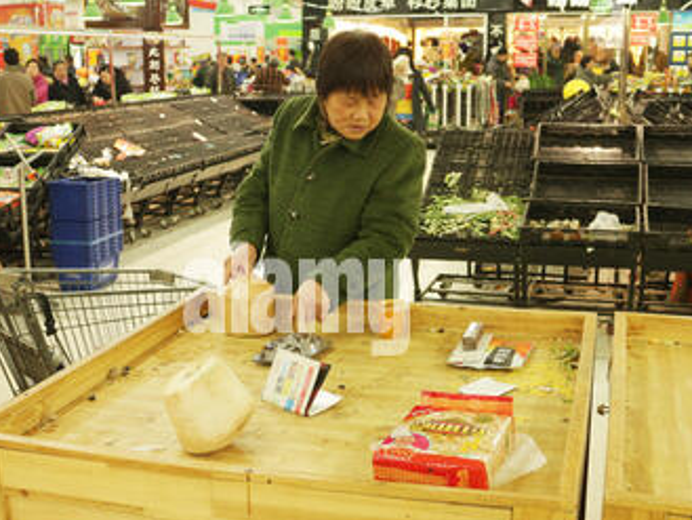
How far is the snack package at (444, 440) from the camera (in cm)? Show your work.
Opposite edges: (374, 447), (513, 447)
Actual span ≈ 25.0 cm
Apparent span = 513 − 374 = 139 px
Focal length ≈ 920 px
Distance from the camera = focal length × actual span ÷ apparent span = 920 × 25.0 ÷ 139 = 165.5 cm
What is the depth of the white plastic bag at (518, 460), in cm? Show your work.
Opposite edges: (524, 433), (494, 488)
Actual span ≈ 11.8 cm
Apparent span = √((524 − 494)² + (488 − 433)²) = 63 px
Distance from the camera = focal length × actual span ÷ apparent span = 920 × 11.8 ÷ 63 = 172.3 cm
